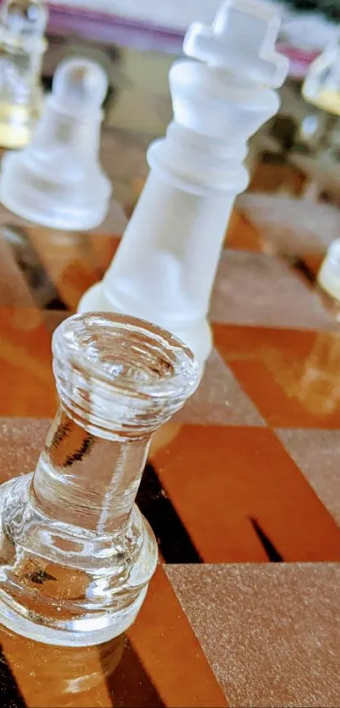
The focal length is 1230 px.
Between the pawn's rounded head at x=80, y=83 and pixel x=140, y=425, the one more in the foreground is pixel x=140, y=425.
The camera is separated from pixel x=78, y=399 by 18.2 cm.
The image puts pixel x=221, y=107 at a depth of 23.1 cm.
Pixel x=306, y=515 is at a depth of 21.8 cm.
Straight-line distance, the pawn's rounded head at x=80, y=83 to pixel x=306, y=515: 12.5 cm.
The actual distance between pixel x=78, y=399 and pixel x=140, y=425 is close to 1.0 cm.
